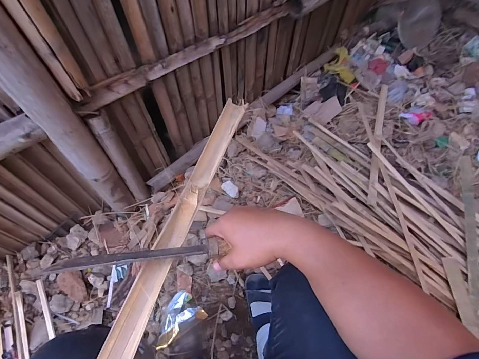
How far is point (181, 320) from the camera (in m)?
0.70
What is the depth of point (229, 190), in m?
0.84
